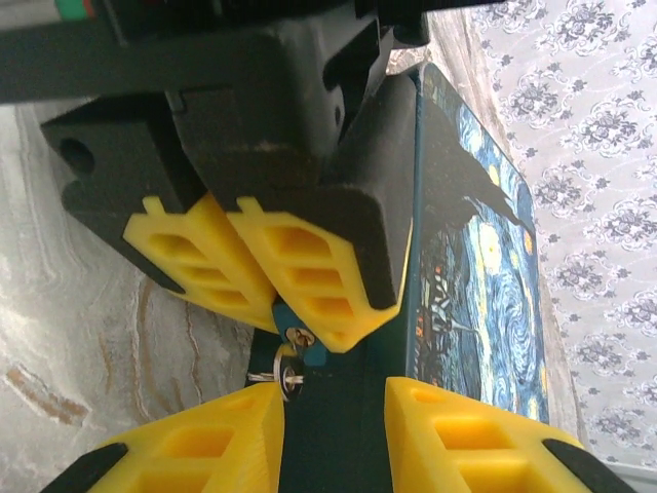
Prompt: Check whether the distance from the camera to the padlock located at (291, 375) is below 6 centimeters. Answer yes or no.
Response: no

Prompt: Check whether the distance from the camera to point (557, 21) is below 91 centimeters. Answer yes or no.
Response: yes

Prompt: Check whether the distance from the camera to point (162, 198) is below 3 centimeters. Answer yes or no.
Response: no

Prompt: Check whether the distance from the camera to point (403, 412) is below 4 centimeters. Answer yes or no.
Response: no

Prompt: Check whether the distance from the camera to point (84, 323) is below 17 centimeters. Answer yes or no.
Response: yes

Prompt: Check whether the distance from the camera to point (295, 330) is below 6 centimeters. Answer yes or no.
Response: no

